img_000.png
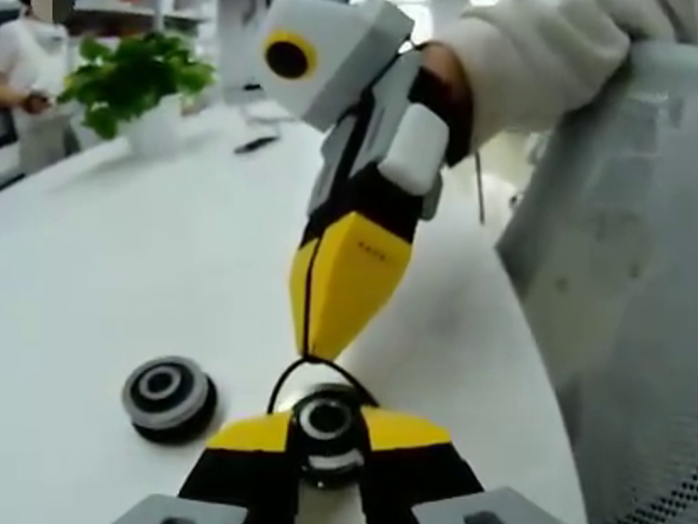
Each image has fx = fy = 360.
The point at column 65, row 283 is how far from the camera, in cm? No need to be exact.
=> 25cm
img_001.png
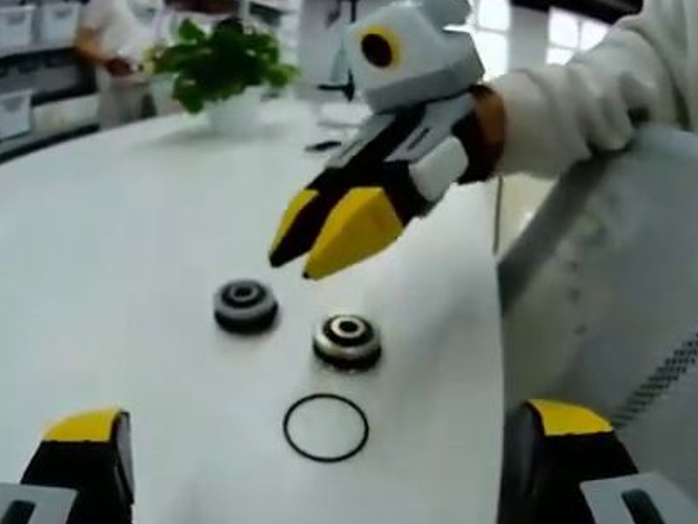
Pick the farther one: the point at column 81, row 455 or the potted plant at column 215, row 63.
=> The potted plant at column 215, row 63
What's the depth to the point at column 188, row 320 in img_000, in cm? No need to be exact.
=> 21cm
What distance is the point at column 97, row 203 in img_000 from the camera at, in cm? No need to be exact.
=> 43cm
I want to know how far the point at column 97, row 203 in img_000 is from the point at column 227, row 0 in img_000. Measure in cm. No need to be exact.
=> 521cm
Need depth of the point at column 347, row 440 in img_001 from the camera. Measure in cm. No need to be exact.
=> 17cm
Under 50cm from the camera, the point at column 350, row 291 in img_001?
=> Yes
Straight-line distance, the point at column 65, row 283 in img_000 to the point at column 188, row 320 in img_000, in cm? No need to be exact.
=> 16cm
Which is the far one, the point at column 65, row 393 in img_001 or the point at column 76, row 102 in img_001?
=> The point at column 76, row 102 in img_001
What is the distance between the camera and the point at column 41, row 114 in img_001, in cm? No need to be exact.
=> 150cm
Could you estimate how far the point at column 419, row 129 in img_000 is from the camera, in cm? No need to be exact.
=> 12cm
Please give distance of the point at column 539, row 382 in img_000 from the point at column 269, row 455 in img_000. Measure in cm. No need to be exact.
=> 14cm
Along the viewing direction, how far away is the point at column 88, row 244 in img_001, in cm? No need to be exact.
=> 31cm
